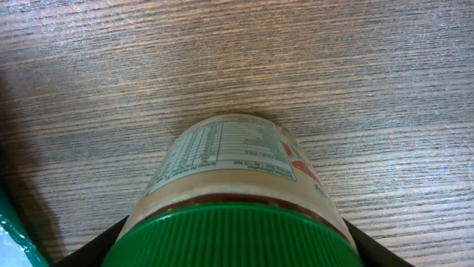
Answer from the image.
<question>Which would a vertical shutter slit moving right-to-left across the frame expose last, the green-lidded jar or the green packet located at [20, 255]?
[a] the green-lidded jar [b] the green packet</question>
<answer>[b]</answer>
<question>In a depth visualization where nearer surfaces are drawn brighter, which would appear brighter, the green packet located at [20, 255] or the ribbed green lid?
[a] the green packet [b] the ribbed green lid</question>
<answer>[b]</answer>
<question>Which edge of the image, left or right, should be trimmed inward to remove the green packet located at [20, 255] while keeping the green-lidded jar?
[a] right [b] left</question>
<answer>[b]</answer>
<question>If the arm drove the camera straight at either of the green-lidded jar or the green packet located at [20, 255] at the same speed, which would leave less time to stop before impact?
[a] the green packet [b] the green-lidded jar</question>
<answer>[b]</answer>
